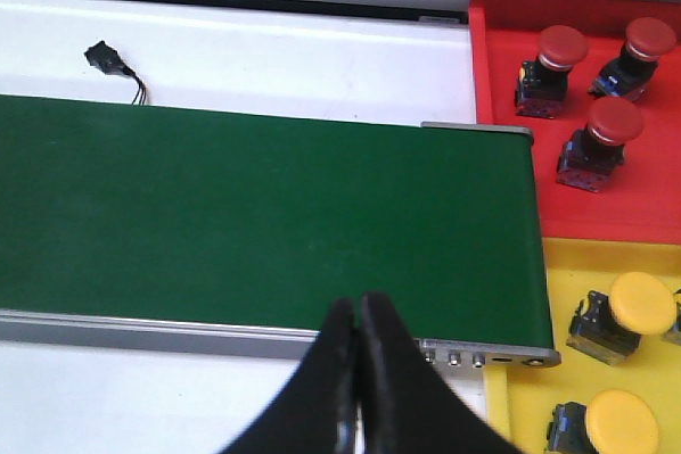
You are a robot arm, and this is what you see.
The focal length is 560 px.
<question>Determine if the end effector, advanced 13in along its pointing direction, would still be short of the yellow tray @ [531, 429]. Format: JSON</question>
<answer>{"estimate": false}</answer>
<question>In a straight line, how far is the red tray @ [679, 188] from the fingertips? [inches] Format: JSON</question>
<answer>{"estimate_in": 16.5}</answer>
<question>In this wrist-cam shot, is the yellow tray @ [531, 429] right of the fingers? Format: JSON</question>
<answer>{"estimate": true}</answer>
